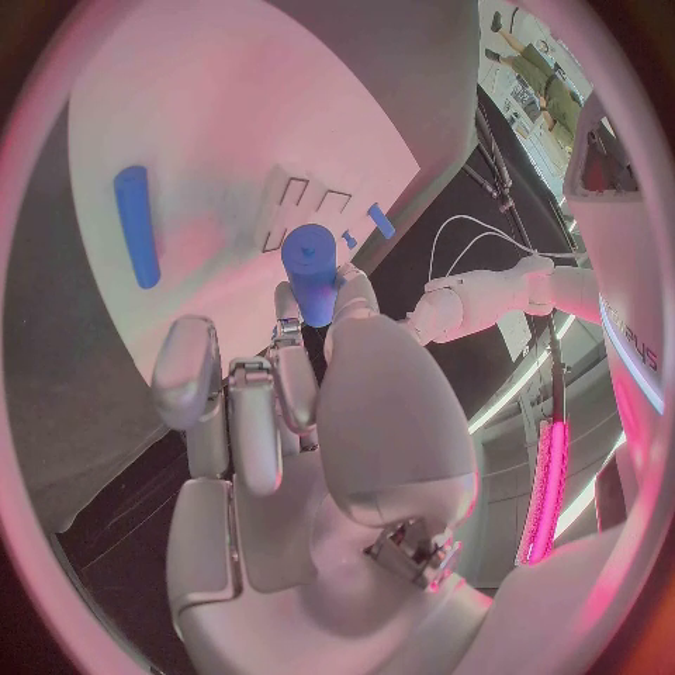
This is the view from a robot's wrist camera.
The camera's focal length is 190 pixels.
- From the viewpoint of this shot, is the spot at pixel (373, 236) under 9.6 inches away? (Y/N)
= N
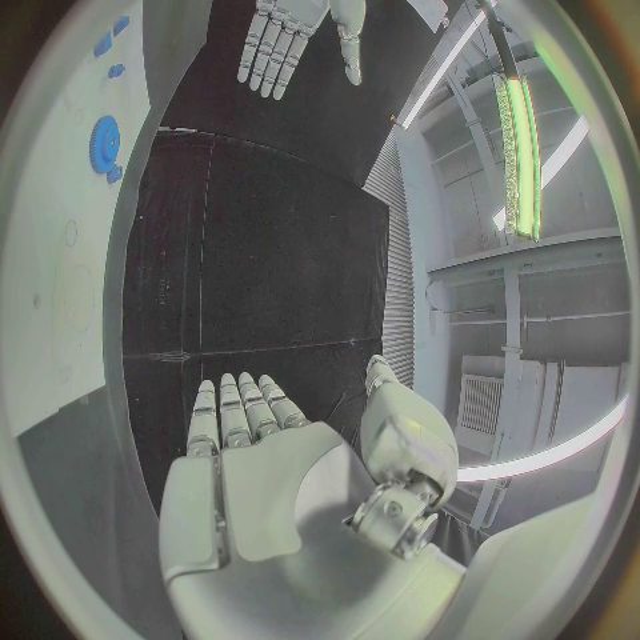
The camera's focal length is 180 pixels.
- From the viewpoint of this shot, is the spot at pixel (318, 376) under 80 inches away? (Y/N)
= Y
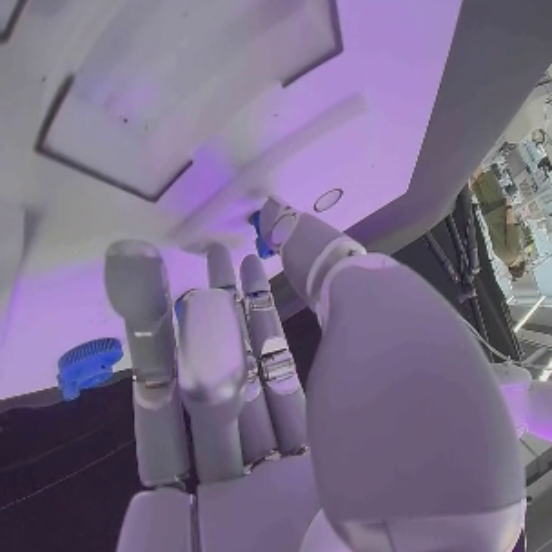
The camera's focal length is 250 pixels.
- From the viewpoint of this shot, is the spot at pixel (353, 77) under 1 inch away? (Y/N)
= N
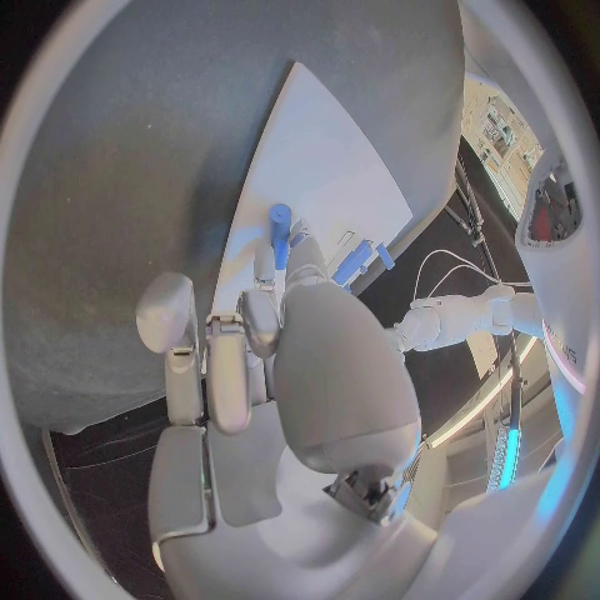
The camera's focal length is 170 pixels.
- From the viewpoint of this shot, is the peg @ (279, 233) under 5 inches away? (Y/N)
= Y
